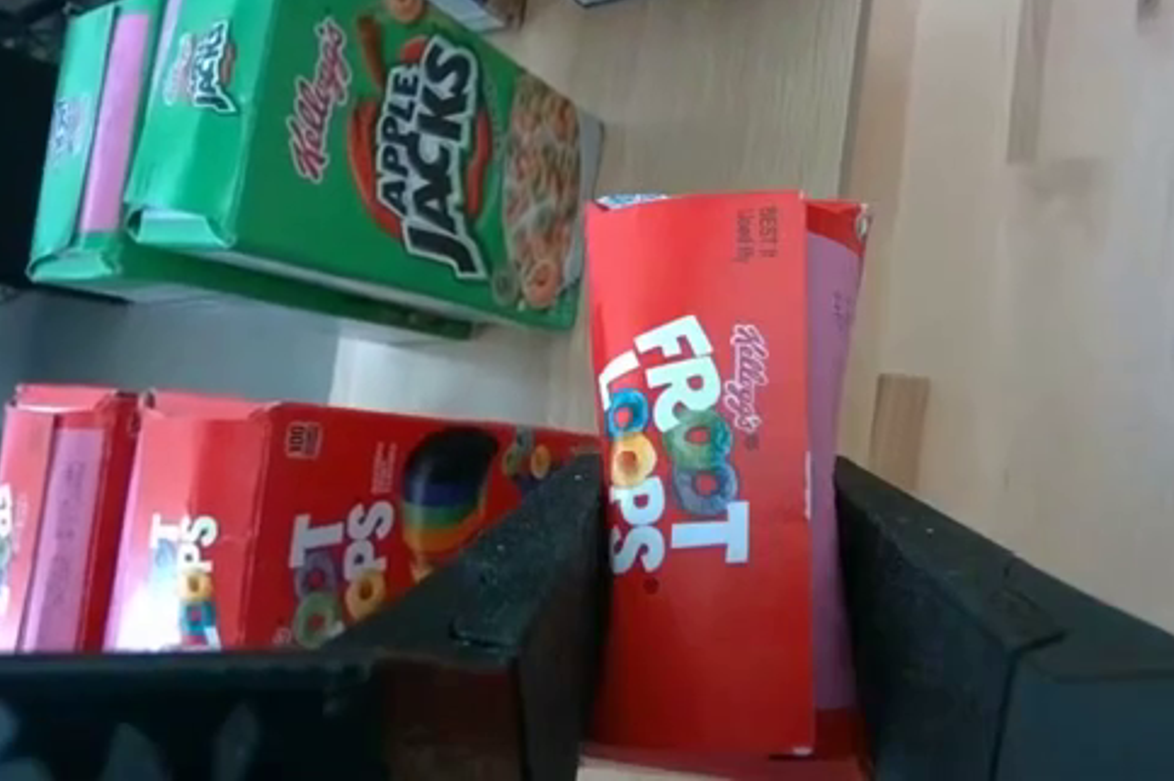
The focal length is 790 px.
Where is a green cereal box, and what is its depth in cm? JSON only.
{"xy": [367, 161], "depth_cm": 18.4}
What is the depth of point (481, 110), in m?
0.21
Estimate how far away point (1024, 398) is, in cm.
31.9
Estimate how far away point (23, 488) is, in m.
0.17
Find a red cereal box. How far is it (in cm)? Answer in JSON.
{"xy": [721, 280], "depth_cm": 8.7}
